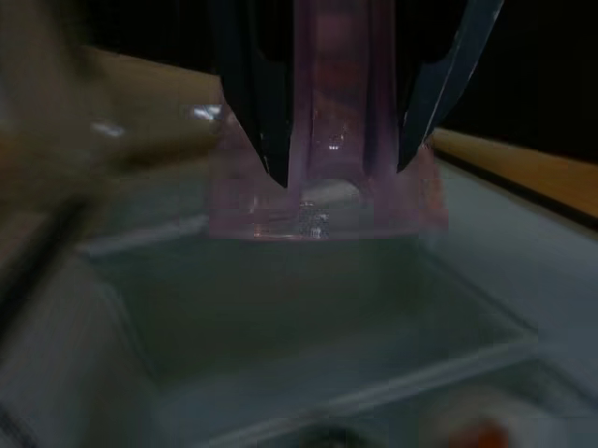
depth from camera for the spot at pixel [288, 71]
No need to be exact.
~0.07 metres

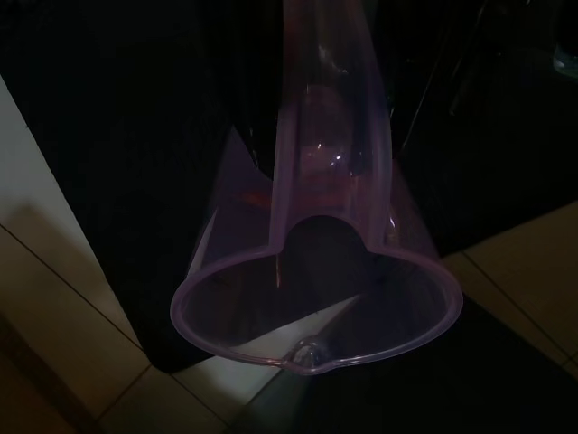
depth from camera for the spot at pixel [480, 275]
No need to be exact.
~0.66 metres

